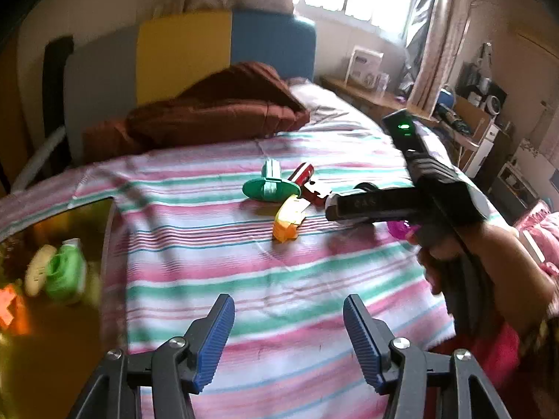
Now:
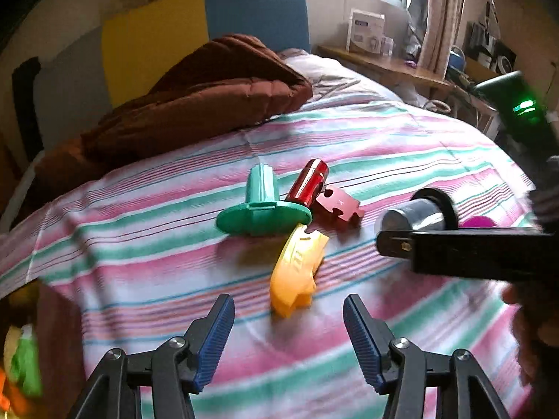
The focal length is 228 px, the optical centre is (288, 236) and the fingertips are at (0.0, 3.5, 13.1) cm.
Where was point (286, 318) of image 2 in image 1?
[281, 243]
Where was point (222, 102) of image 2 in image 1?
[246, 117]
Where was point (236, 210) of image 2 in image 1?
[256, 181]
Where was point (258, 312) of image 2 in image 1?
[264, 238]
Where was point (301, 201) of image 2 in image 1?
[295, 183]
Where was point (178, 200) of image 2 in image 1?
[212, 176]
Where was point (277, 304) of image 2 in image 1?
[277, 230]
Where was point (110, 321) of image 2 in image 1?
[159, 237]
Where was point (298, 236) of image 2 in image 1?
[292, 199]
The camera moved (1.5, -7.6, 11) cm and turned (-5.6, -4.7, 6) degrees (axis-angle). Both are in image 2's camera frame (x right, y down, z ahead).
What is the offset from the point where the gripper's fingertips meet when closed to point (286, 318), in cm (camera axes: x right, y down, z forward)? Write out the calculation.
Same point in image 1: (281, 243)
Lens distortion: small
Without the rotation = (281, 243) rotated by (5.6, 4.7, -6) degrees = (299, 220)
Parallax in y = 220 - 318 = -98 px
Pixels from centre = 220 - 236 = -16 px
Depth = (focal length × move down - pixels from centre × move ahead) / parallax = (228 × (-7.6) - (-16) × 11) / (-98) = (-1732.8 - (-176)) / (-98) = -1556.8 / (-98) = 15.9 cm
Right of the camera ≈ -0.2 cm
Down from the camera ≈ 6.0 cm
Offset = (right, down, depth) - fingertips = (-0.2, 6.0, 15.9) - (0.0, 3.5, 13.1) = (-0.2, 2.5, 2.8) cm
Between the fingers? no
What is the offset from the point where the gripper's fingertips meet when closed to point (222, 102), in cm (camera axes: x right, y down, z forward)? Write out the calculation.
Same point in image 1: (246, 117)
Lens distortion: too large to triangulate
Depth by eye ≈ 25.1 cm
Right of the camera ≈ -8.6 cm
Down from the camera ≈ -17.6 cm
Offset = (right, down, depth) - fingertips = (-8.6, -17.6, 25.1) - (0.0, 3.5, 13.1) = (-8.6, -21.1, 12.0) cm
Between the fingers? no
